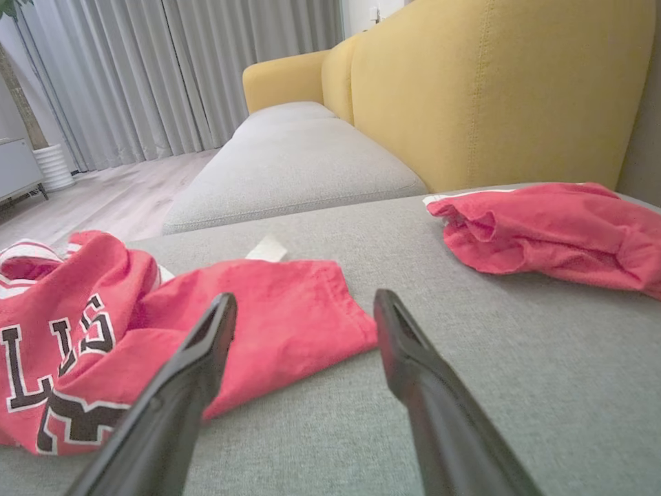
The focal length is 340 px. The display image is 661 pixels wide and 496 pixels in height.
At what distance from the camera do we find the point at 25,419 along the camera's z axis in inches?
6.73

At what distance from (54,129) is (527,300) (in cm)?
440.6

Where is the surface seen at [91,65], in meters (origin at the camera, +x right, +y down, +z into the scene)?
(-2.336, -1.803, 3.212)

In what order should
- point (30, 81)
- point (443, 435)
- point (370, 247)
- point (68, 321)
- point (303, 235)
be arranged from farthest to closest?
point (30, 81), point (303, 235), point (370, 247), point (68, 321), point (443, 435)

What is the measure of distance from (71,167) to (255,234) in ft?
13.98

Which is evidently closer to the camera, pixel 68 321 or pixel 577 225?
pixel 68 321

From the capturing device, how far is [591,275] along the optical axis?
251 millimetres

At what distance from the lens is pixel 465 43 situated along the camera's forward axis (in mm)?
574

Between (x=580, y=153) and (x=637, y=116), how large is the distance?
0.12 meters

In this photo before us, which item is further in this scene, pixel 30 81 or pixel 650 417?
pixel 30 81

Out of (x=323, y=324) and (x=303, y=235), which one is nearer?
(x=323, y=324)

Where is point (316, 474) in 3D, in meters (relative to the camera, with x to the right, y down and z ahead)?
(-0.007, 0.115, 0.163)

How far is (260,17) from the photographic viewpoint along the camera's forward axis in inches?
129.88

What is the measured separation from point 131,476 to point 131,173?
3642 mm

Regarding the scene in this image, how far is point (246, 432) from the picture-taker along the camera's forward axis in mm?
182

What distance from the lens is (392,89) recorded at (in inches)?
37.13

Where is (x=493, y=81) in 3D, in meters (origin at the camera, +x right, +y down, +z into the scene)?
(0.250, -0.256, 0.562)

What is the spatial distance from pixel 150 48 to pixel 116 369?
399.1 cm

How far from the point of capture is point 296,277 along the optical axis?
26.9 cm

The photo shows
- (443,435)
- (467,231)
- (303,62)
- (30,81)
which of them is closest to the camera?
(443,435)

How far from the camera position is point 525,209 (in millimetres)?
271

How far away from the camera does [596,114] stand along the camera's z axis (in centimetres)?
59.1

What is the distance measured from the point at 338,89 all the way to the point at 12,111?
2.97 metres
